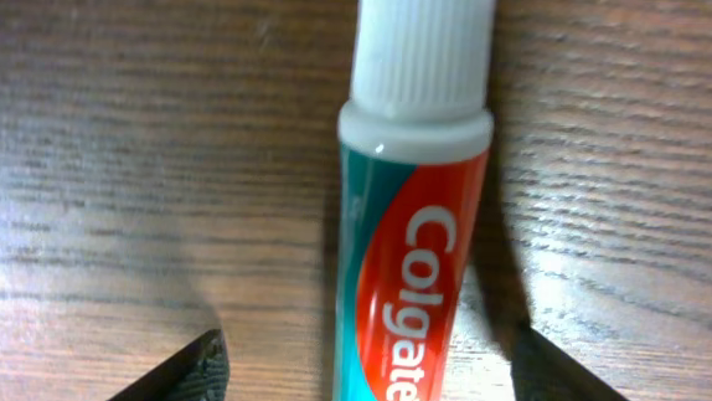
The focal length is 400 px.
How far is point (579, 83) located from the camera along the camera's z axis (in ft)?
0.224

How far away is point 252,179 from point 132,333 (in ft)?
0.182

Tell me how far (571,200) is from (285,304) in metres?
0.065

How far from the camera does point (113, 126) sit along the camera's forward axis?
0.074 metres

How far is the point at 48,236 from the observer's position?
0.283 feet

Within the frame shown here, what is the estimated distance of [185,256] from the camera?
88 mm

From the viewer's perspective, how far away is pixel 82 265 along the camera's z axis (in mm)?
90

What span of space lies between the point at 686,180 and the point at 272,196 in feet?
0.263

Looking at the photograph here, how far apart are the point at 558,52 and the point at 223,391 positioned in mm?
99

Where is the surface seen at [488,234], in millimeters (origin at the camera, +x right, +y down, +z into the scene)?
(27, 7, 83)

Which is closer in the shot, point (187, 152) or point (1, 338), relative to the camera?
point (187, 152)

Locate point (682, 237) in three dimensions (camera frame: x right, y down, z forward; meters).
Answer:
(0.068, 0.008, 0.082)

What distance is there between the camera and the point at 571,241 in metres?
0.083

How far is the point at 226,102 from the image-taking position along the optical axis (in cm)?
7.1

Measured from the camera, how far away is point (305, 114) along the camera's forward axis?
0.072 m

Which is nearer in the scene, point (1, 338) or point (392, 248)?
point (392, 248)

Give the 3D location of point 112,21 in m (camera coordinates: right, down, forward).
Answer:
(-0.040, -0.029, 0.066)

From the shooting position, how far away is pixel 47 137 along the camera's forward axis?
0.075m

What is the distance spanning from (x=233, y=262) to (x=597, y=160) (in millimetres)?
76

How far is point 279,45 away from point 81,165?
1.83 inches

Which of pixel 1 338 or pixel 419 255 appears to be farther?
pixel 1 338
